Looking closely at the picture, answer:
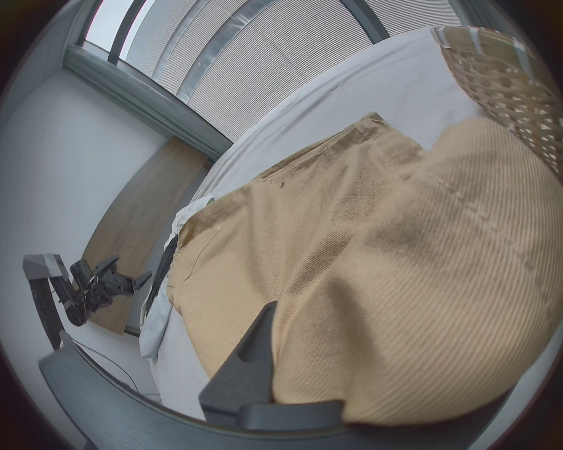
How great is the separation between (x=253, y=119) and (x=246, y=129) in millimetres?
107

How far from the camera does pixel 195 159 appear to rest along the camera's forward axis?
1163 millimetres

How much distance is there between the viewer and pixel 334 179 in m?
0.16

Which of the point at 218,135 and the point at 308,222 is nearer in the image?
the point at 308,222

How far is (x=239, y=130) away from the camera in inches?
44.72

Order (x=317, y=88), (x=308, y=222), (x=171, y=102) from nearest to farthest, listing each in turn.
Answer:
(x=308, y=222), (x=317, y=88), (x=171, y=102)

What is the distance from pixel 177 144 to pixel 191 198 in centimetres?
52.0

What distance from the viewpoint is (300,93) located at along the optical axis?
21.71 inches

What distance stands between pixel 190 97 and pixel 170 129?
317 millimetres

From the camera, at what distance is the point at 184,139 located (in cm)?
107.0

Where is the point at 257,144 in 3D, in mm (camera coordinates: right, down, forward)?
(-74, -261, 450)

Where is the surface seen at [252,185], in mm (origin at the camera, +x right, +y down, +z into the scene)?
(-49, -70, 262)

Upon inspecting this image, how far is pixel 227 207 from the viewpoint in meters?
0.28

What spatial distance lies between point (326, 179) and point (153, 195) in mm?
1167

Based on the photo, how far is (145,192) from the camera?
811 millimetres

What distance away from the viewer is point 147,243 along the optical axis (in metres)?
0.75

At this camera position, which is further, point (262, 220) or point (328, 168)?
point (262, 220)

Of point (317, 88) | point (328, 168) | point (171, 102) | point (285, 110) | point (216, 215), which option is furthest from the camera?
point (171, 102)

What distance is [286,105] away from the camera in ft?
1.94

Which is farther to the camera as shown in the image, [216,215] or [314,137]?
[216,215]

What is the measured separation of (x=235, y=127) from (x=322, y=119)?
118.4 centimetres

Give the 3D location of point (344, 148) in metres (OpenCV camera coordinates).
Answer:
(0.083, -0.101, 0.177)

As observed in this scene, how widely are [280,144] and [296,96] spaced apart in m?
0.50
